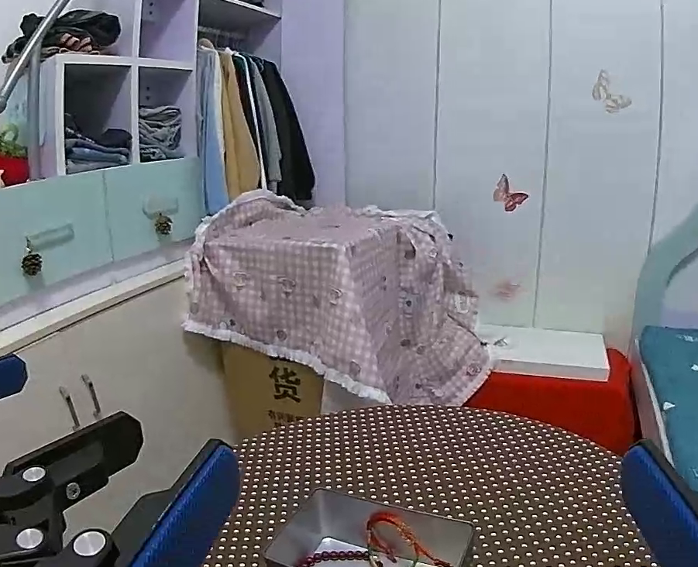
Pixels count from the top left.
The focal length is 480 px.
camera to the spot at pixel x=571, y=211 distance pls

about 151.6 centimeters

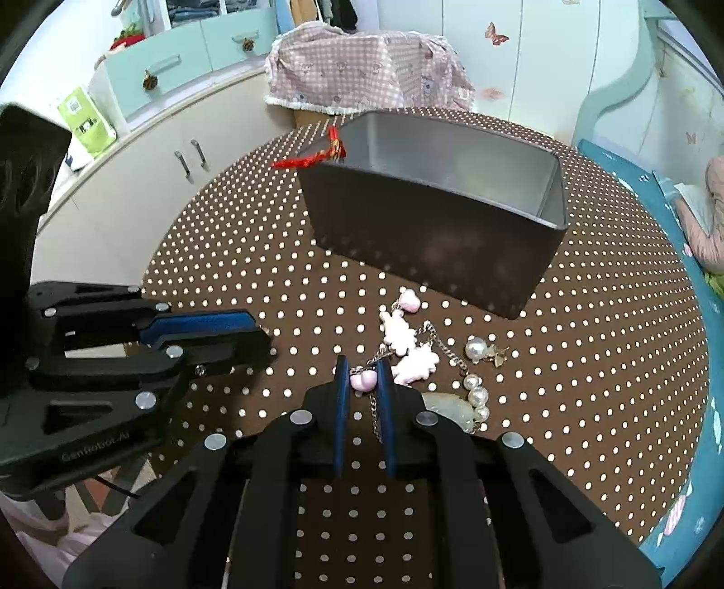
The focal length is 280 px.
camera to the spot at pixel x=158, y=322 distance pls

about 9.8 centimeters

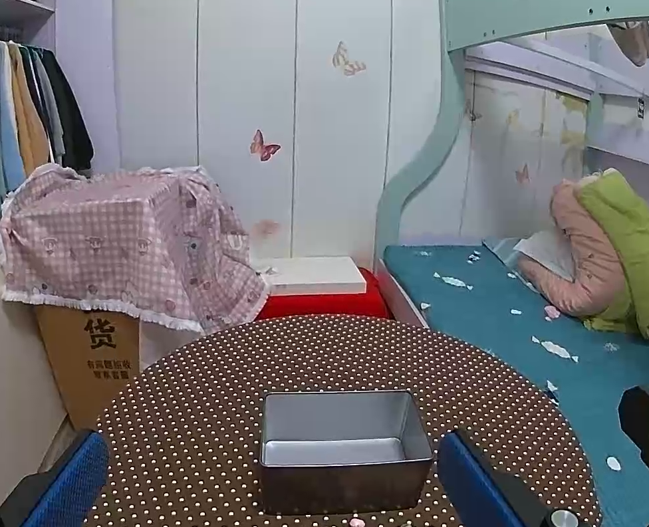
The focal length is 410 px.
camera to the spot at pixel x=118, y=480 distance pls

about 31.5 centimeters

